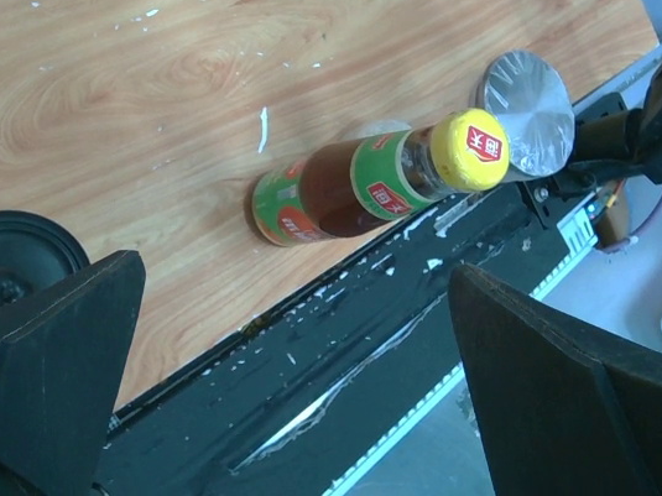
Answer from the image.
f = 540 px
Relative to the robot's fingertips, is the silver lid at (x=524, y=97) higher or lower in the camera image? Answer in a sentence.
In the camera image, the silver lid at (x=524, y=97) appears higher than the robot's fingertips.
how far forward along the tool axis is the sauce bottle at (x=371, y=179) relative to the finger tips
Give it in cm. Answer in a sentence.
The approach-axis offset between the TCP and the sauce bottle at (x=371, y=179) is 8.4 centimeters.
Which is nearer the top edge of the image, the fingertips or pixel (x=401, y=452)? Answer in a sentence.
The fingertips are nearer the top of the image than pixel (x=401, y=452).
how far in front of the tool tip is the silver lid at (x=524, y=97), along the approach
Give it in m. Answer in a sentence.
The approach-axis offset between the TCP and the silver lid at (x=524, y=97) is 0.142 meters.
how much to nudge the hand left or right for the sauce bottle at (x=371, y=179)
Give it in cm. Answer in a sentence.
The sideways correction needed to align the end effector with the sauce bottle at (x=371, y=179) is 3.4 centimeters right.
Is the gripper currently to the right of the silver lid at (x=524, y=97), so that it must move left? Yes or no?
No.
